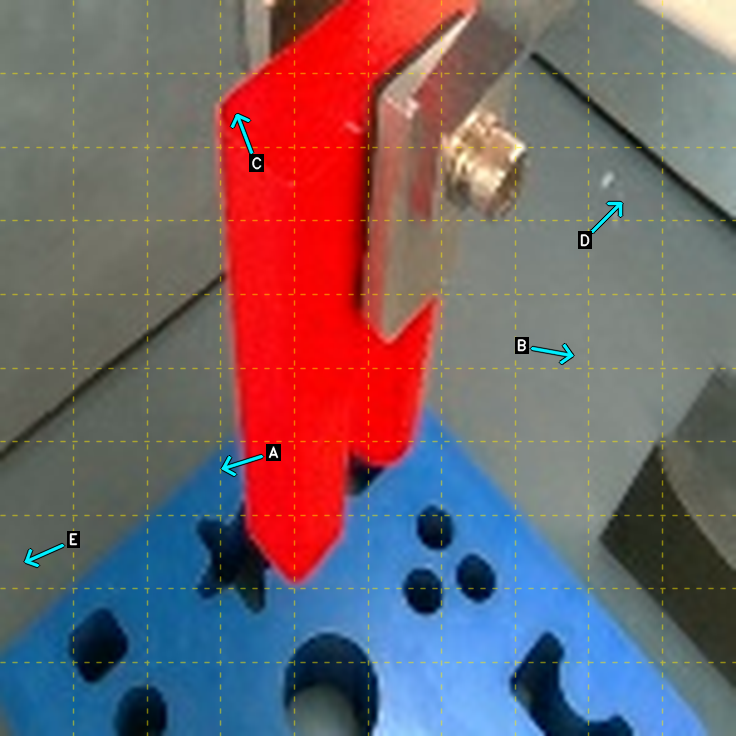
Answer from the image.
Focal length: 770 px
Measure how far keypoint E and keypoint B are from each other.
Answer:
Around 34.2 centimeters.
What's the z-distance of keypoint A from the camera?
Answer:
Maybe 38.0 centimeters.
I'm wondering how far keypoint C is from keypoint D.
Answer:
I get 50.1 centimeters.
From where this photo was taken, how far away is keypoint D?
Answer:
Roughly 57.8 centimeters.
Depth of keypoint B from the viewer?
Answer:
About 50.7 centimeters.
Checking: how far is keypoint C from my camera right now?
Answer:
Maybe 12.4 centimeters.
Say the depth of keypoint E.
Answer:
Approximately 39.7 centimeters.
